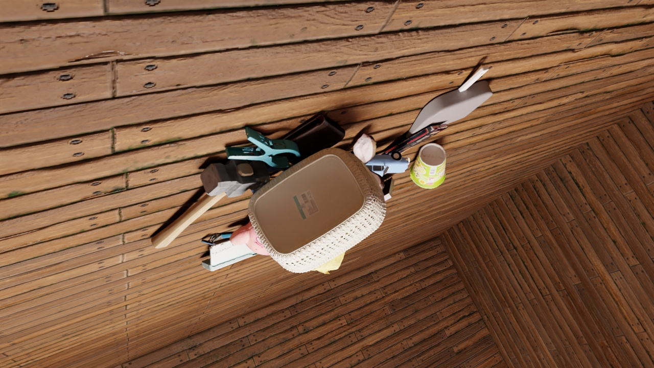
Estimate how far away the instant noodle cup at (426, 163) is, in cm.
125.8
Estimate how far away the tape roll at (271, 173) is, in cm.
90.9
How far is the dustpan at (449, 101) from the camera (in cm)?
98.8
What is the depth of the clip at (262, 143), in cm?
76.3
